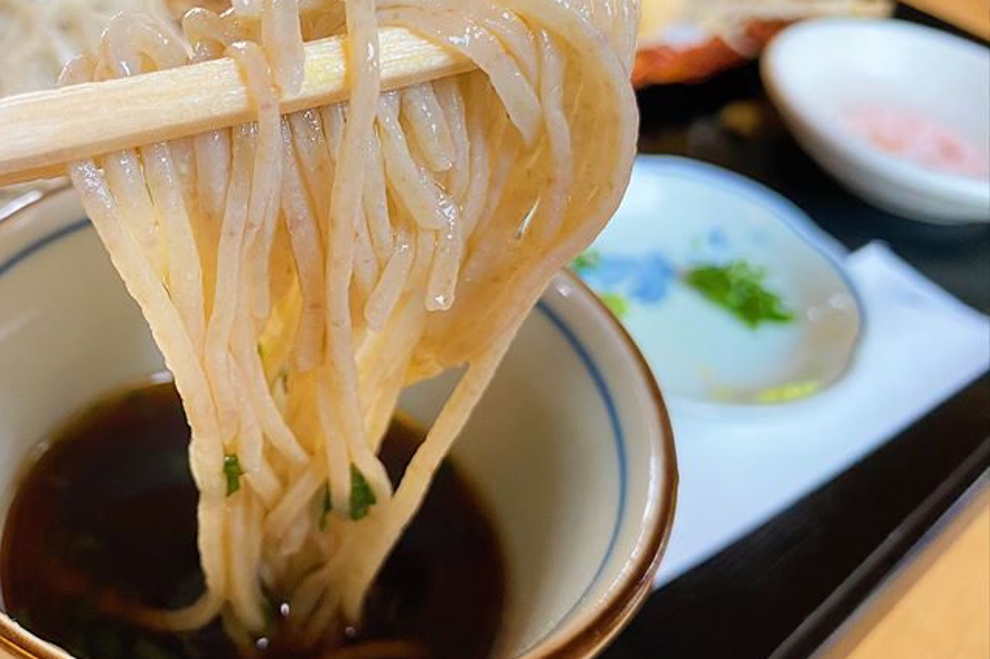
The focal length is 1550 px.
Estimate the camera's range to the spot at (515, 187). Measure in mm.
164
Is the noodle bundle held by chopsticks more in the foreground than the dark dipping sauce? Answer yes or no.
yes
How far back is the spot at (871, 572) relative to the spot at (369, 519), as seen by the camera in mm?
30
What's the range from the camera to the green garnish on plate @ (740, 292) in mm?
268
